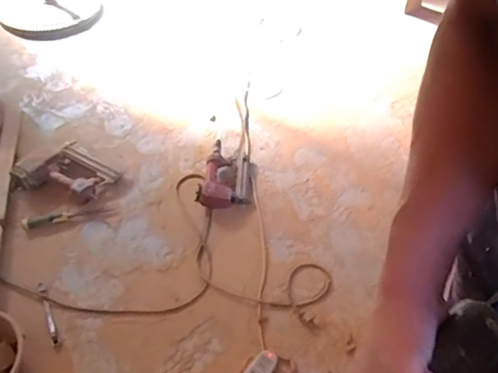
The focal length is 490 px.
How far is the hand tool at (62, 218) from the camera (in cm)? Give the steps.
Edges: (22, 226), (111, 207)
Real size across the line of sight ≈ 27.7 cm
Size in pixels = √((111 - 22)² + (226 - 207)²) = 91 px
Distance = focal length × real size / size in pixels = 490 × 27.7 / 91 = 149.2 cm
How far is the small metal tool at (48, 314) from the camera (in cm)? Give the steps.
Edges: (40, 282), (57, 345)
Real size across the line of sight ≈ 17.3 cm
Size in pixels = √((57 - 40)² + (345 - 282)²) = 65 px
Distance = focal length × real size / size in pixels = 490 × 17.3 / 65 = 130.4 cm
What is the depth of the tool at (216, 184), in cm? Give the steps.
Edges: (220, 139), (220, 208)
Real size across the line of sight ≈ 22.9 cm
Size in pixels = 208 - 139 = 69 px
Distance = focal length × real size / size in pixels = 490 × 22.9 / 69 = 162.6 cm
